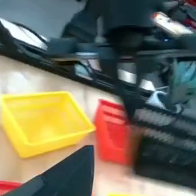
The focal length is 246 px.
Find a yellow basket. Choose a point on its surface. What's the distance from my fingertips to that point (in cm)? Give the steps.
Where the fingertips would meet: at (150, 154), depth: about 10.9 cm
Yellow basket: at (44, 121), depth: about 50.4 cm
Ahead = object depth - fingertip depth = 50.4 - 10.9 = 39.5 cm
Right of the fingertips: about -18.0 cm
Down from the fingertips: about -0.1 cm
Straight-line distance = sqrt(ahead^2 + right^2 + down^2) = sqrt(39.5^2 + (-18.0)^2 + (-0.1)^2) = 43.4 cm
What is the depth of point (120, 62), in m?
0.266
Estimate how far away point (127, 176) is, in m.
0.518
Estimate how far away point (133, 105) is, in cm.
27.2
